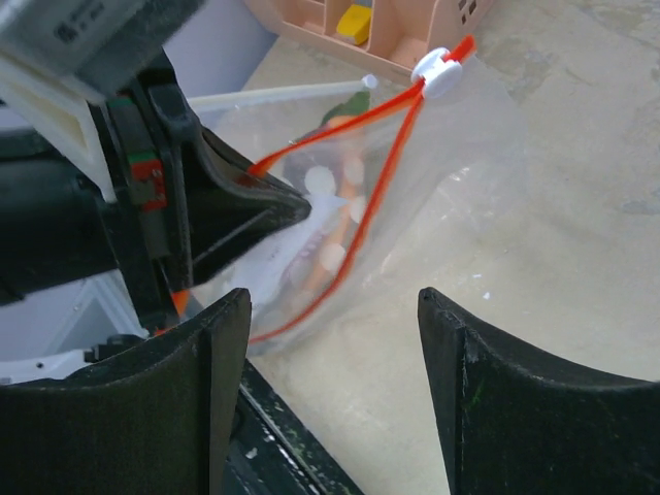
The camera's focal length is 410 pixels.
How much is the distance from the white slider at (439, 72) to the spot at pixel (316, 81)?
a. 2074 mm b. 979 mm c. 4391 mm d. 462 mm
d. 462 mm
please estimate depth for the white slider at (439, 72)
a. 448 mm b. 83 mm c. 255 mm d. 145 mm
d. 145 mm
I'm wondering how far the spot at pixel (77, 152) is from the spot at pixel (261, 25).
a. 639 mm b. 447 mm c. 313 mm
a. 639 mm
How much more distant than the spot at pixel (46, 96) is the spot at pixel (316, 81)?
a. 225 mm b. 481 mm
b. 481 mm
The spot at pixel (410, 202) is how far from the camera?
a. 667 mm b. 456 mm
b. 456 mm
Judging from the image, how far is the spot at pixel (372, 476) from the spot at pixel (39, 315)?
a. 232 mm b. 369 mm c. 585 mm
c. 585 mm
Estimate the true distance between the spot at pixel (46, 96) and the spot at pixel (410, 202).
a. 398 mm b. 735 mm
a. 398 mm
